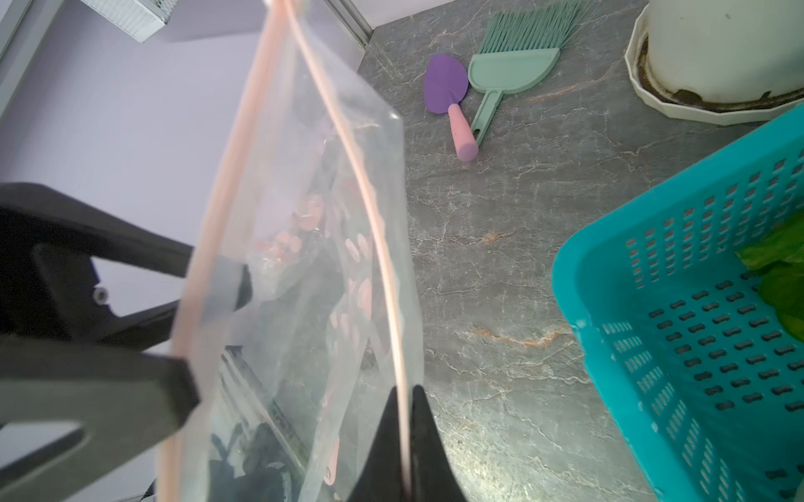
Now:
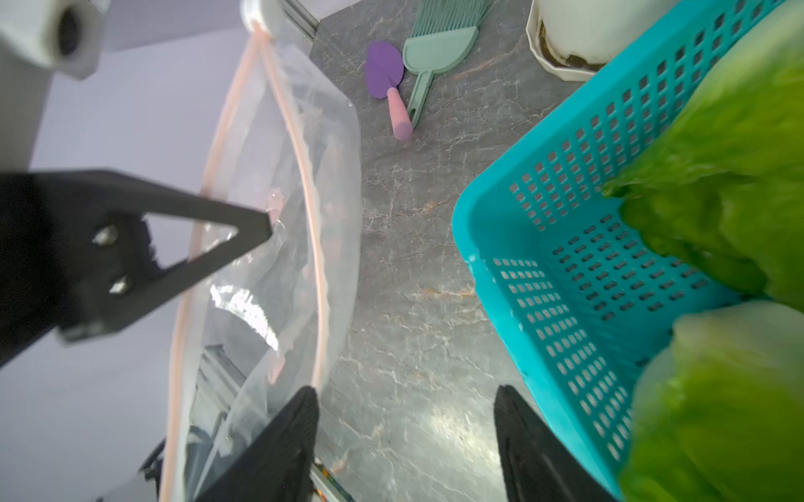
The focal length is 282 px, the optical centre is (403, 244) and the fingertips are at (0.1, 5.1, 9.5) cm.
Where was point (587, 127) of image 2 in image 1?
[743, 183]
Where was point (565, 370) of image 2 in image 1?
[707, 488]
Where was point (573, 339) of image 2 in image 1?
[694, 436]
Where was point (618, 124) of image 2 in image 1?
[777, 183]
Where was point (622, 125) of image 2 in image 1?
[782, 183]
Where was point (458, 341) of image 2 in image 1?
[518, 396]
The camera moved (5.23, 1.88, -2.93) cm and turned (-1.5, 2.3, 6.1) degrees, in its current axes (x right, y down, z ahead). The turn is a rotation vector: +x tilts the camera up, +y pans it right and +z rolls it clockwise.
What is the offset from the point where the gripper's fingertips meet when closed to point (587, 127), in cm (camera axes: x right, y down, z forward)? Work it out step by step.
In image 1: (743, 183)
Lens distortion: small
Corrected for the turn = (743, 183) rotated by (1.5, -2.3, -6.1) degrees = (711, 144)
Disparity in x = 711 - 587 = 124 px
Pixels from centre = 711 - 403 = 308 px
Depth = (focal length * move right - pixels from centre * move ahead) / disparity = (282 * 5.23 - 308 * (-2.93)) / 124 = (1474.86 - (-902.44)) / 124 = 2377.3 / 124 = 19.2 cm
Right of the camera ≈ 12.6 cm
Down from the camera ≈ -7.4 cm
Offset = (right, down, depth) - fingertips = (12.6, -7.4, 19.2) - (0.1, 5.1, 9.5) = (12.5, -12.5, 9.7) cm
Would the fingertips close on that exact spot? no
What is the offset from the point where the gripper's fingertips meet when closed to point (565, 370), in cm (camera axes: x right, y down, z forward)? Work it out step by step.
In image 1: (707, 488)
Lens distortion: small
Corrected for the turn = (707, 488) rotated by (1.5, -2.3, -6.1) degrees = (700, 435)
Disparity in x = 700 - 565 = 135 px
Pixels from centre = 700 - 403 = 297 px
Depth = (focal length * move right - pixels from centre * move ahead) / disparity = (282 * 5.23 - 297 * (-2.93)) / 135 = (1474.86 - (-870.21)) / 135 = 2345.07 / 135 = 17.4 cm
Right of the camera ≈ 10.1 cm
Down from the camera ≈ 7.2 cm
Offset = (right, down, depth) - fingertips = (10.1, 7.2, 17.4) - (0.1, 5.1, 9.5) = (10.0, 2.1, 7.9) cm
Would the fingertips close on that exact spot? no
